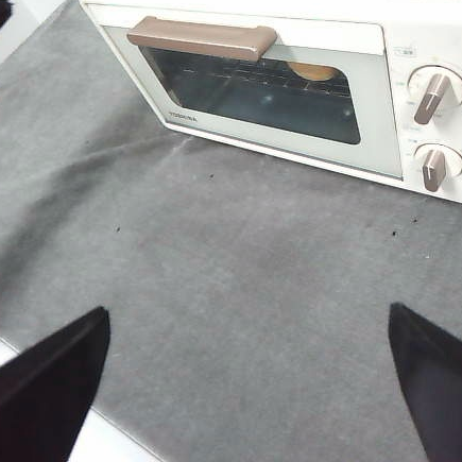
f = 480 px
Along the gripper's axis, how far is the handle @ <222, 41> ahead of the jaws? It's 27.0 centimetres.
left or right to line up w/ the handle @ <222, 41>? From what I can see, left.
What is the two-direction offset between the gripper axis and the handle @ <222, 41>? Move the gripper 2.0 centimetres left and 5.7 centimetres up.
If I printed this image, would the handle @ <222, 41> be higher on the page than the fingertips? Yes.
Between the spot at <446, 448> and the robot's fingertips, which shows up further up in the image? In the image, the robot's fingertips appear further up.
